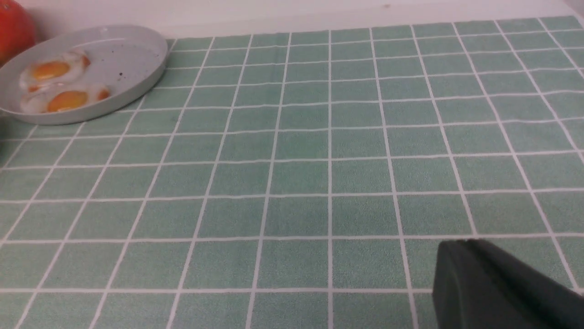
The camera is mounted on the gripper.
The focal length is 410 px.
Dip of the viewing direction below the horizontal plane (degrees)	42
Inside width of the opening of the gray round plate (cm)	17.9
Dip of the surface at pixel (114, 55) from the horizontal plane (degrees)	2
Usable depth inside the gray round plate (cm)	1.7
